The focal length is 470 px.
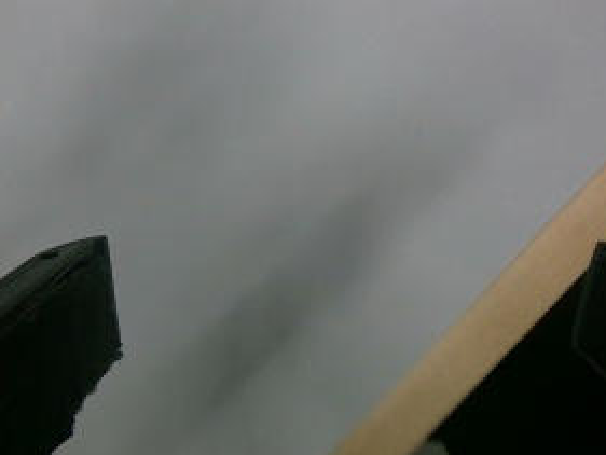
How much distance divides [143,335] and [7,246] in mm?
58

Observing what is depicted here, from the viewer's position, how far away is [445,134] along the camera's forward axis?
184mm

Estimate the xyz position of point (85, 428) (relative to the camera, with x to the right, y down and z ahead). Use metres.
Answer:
(-0.080, 0.074, 0.169)

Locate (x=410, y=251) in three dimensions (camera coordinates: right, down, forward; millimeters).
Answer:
(42, 9, 183)

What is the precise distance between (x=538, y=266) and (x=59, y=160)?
0.638 feet

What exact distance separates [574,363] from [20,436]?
217mm

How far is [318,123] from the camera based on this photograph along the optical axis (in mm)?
179

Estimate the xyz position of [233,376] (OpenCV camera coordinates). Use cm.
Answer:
(-2.6, 5.6, 17.5)

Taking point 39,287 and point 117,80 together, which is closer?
point 39,287

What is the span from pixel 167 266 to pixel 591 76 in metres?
0.185

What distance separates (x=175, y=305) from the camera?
17.3cm

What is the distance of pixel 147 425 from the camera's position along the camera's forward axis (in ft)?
0.563

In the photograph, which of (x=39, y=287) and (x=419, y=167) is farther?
(x=419, y=167)

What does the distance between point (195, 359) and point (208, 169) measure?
0.071 m

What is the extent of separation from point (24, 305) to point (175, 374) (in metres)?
0.115

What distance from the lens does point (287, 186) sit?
0.583 feet

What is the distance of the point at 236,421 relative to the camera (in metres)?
0.175

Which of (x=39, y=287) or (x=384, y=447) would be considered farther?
(x=384, y=447)

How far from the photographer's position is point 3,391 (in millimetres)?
61

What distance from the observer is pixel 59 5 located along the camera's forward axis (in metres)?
0.169

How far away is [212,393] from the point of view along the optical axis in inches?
6.86
